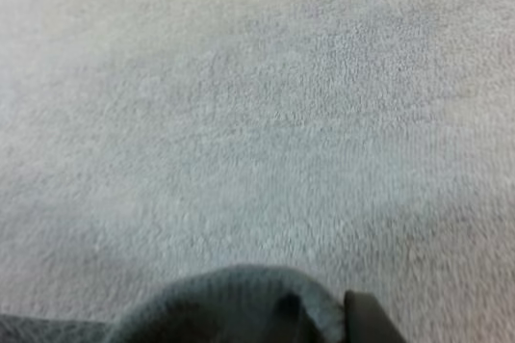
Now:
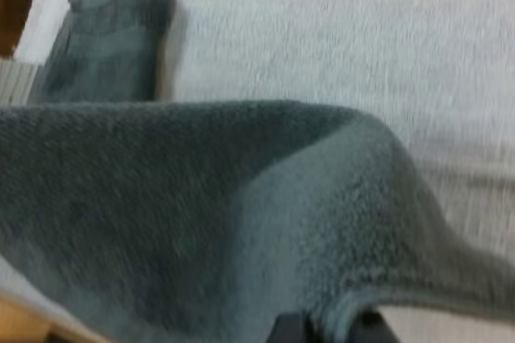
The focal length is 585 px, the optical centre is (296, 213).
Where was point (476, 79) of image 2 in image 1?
out of view
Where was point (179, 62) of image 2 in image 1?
out of view
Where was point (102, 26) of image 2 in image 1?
out of view
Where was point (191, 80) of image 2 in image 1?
out of view
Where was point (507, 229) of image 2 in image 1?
out of view
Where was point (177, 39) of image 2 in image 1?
out of view
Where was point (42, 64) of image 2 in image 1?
out of view
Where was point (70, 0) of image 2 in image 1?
out of view
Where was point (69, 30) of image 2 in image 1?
out of view
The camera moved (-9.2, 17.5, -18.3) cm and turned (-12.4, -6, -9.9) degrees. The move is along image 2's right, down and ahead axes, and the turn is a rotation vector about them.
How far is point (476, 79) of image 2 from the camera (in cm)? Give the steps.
In image 1: out of view, so can't triangulate
Depth by eye ≈ 42.9 cm
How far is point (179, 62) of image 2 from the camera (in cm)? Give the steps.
In image 1: out of view, so can't triangulate
Depth by eye ≈ 57.0 cm
